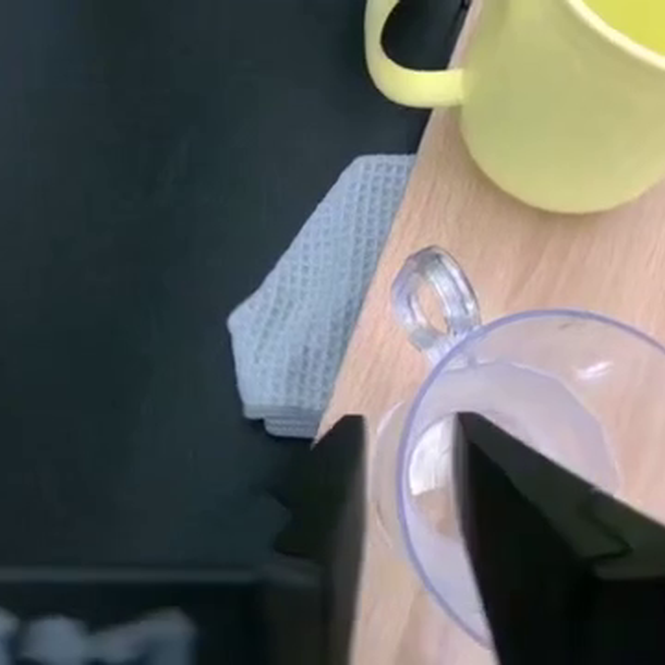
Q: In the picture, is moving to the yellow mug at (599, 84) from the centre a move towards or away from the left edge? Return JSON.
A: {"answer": "away from"}
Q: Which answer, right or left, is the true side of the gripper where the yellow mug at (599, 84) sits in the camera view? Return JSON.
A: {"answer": "right"}
